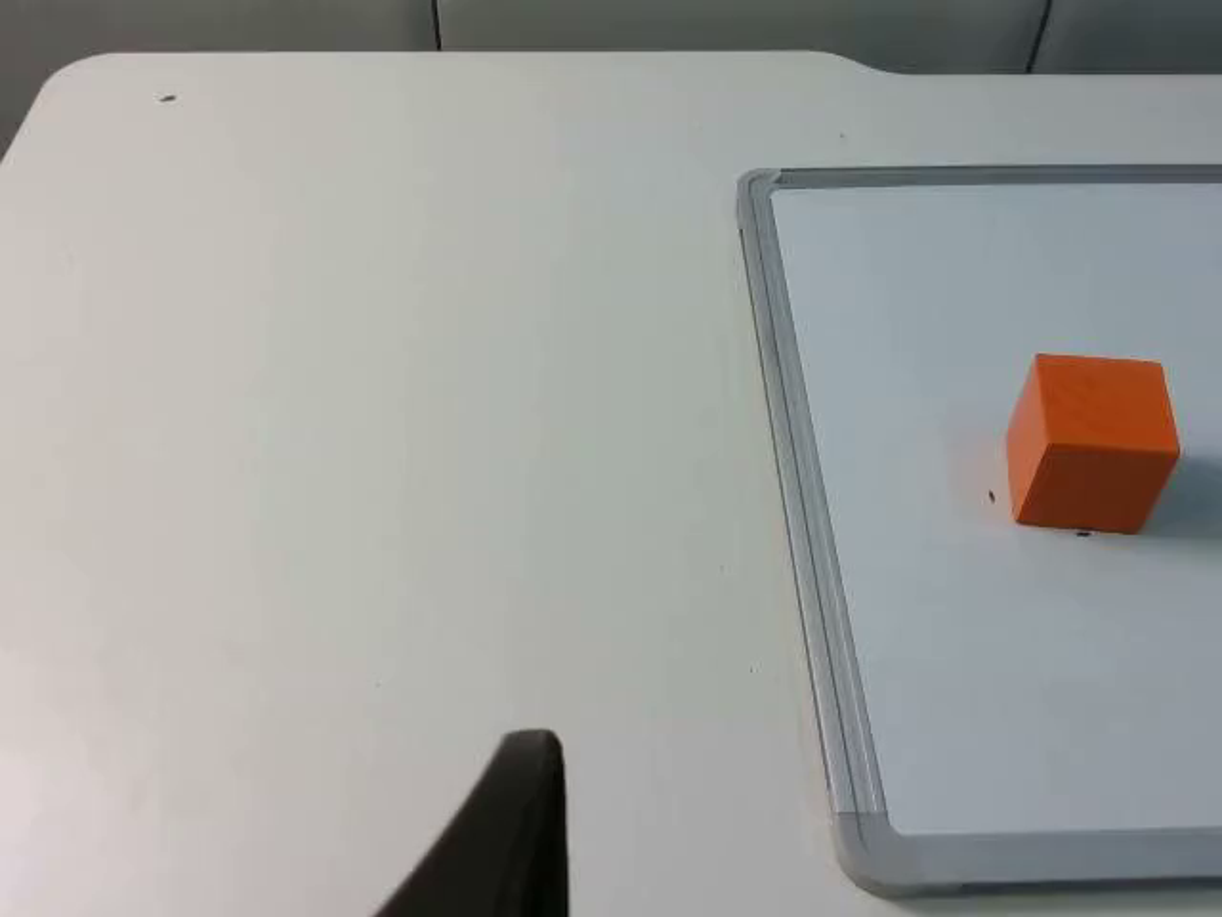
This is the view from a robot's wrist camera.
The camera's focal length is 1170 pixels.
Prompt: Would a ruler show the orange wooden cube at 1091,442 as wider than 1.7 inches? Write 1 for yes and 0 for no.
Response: 1

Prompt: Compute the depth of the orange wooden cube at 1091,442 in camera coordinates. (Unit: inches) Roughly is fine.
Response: It's 17 inches away.

